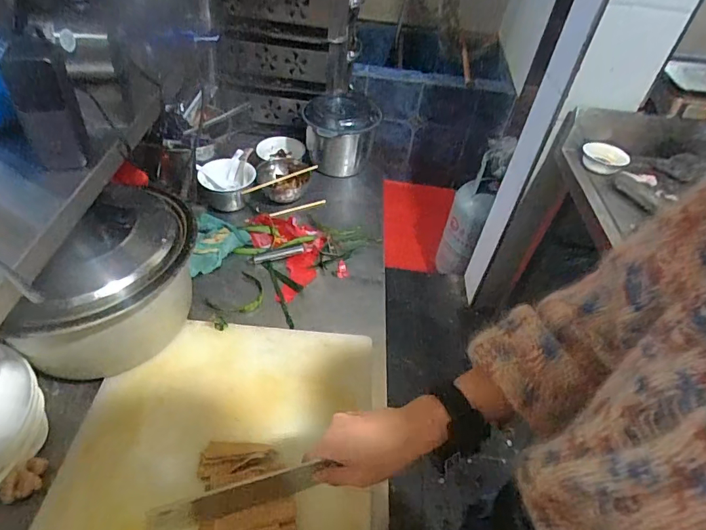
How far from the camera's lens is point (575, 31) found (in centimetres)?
130.3

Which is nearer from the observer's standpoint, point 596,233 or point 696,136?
point 696,136

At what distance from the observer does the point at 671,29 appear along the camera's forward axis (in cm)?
114.5

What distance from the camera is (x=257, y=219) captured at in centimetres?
93.3

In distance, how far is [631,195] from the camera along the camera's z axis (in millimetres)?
1200

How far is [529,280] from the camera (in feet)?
5.137

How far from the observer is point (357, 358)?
0.727m

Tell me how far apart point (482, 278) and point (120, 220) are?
1379mm

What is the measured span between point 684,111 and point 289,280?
3.854ft

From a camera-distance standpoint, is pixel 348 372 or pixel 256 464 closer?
pixel 256 464

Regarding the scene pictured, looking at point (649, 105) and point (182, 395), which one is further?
point (649, 105)

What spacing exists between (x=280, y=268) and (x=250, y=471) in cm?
39.0

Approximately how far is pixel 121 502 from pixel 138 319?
0.230 metres

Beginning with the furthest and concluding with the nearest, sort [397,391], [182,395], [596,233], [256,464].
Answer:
[397,391], [596,233], [182,395], [256,464]

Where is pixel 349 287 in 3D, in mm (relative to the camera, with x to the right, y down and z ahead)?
(-9, 42, 850)

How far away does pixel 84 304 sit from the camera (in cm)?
54.1

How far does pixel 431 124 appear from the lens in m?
2.448

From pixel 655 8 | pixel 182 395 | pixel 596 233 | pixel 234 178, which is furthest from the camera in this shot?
pixel 596 233

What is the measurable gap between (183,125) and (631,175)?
112.6 cm

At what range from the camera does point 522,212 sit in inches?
57.77

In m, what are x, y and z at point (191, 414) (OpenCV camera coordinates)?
(-0.232, 0.214, 0.640)

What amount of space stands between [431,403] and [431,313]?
137.6 cm

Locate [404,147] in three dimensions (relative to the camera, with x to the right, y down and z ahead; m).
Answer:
(0.272, -0.624, 2.447)
